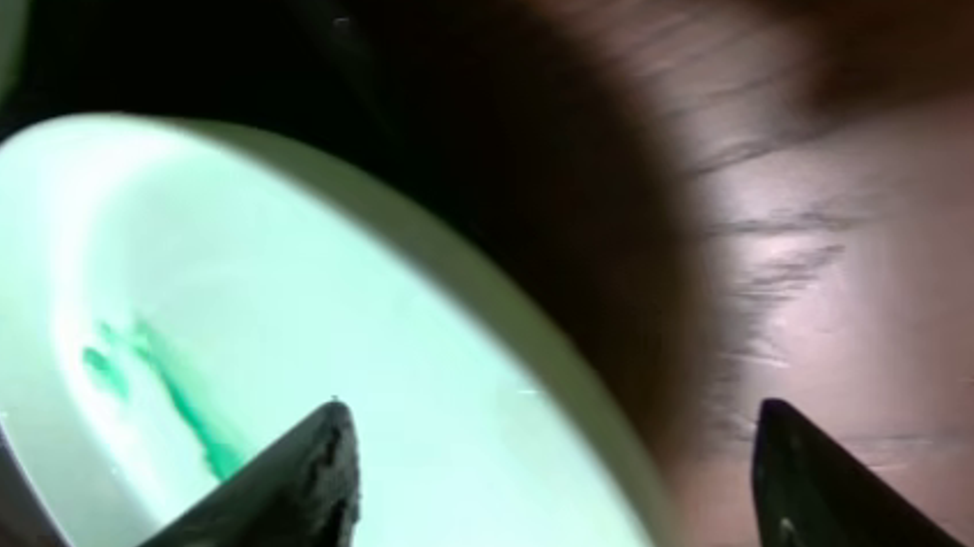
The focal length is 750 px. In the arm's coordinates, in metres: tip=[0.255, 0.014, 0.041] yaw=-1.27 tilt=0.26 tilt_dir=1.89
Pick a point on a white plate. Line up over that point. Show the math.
White plate: pixel (212, 286)
Spot straight below the gripper: (619, 258)
Offset right in the picture ≈ -0.089 m
Offset up in the picture ≈ -0.017 m
Picture right, in the arm's axes = (cos(yaw), sin(yaw)) = (cos(-1.27), sin(-1.27)) = (0.296, -0.955)
Picture up, in the arm's axes = (-sin(yaw), cos(yaw)) = (0.955, 0.296)
Move = offset right * picture right + offset up * picture up = -0.089 * (0.296, -0.955) + (-0.017) * (0.955, 0.296) = (-0.043, 0.080) m
Target = tip + move = (0.255, 0.014) + (-0.043, 0.080) = (0.212, 0.094) m
Distance to move = sqrt((-0.043)^2 + 0.080^2) = 0.091 m
Lined up already (within 0.02 m)? 0.091 >= 0.02, so no
